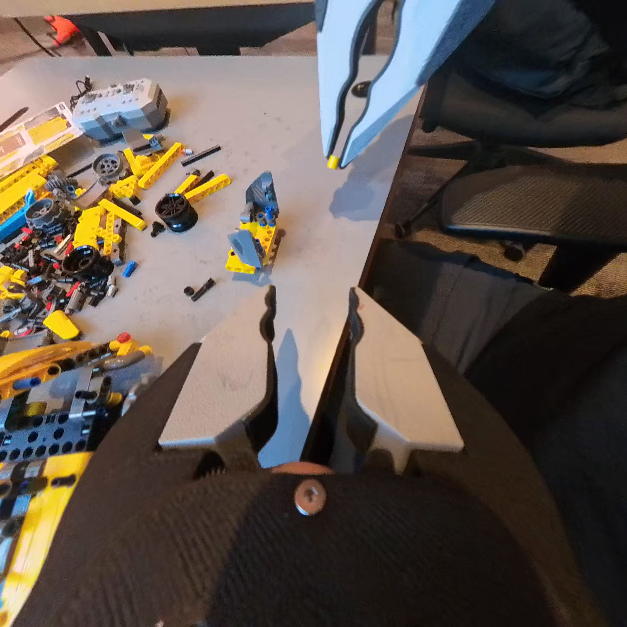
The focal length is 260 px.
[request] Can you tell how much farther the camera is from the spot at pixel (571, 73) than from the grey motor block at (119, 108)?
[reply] 20.6 centimetres
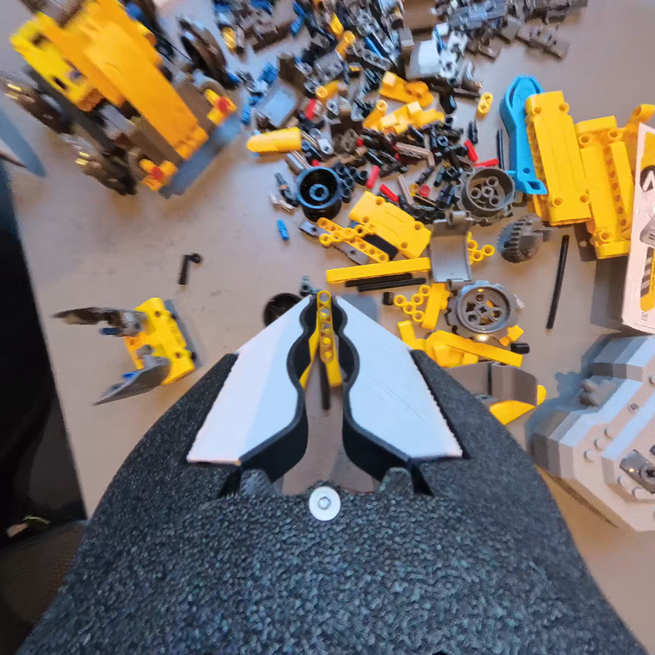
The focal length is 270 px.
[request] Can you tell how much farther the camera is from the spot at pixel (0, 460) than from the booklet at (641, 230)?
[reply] 10.8 centimetres
